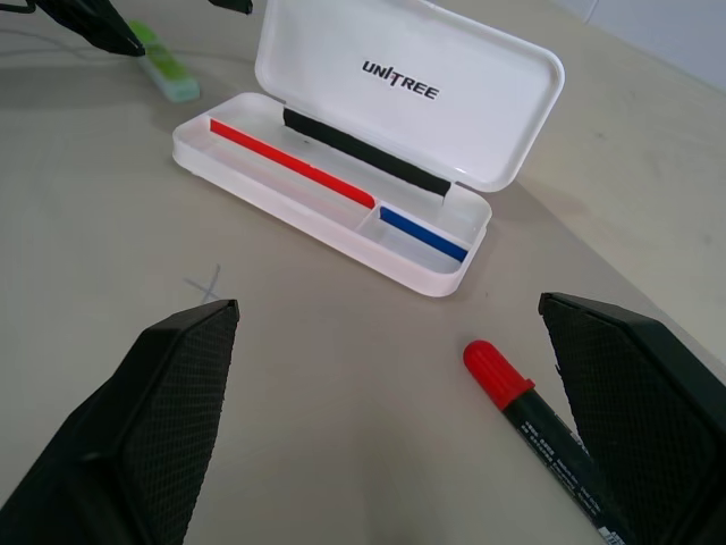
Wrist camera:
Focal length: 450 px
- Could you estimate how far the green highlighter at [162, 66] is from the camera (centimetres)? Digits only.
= 33.9
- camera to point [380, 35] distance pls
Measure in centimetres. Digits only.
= 27.4
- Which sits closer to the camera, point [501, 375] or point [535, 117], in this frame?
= point [501, 375]
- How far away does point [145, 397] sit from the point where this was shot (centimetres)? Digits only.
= 6.1
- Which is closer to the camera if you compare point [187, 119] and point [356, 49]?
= point [356, 49]
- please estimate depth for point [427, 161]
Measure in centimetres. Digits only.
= 30.1
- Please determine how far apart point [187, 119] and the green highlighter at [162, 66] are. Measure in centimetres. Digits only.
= 5.2
